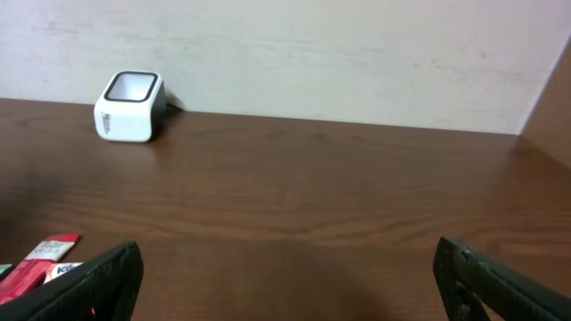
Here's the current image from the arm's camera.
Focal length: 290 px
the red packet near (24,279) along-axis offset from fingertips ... 0.11 m
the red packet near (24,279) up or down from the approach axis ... down
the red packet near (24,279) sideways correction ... left 0.22 m
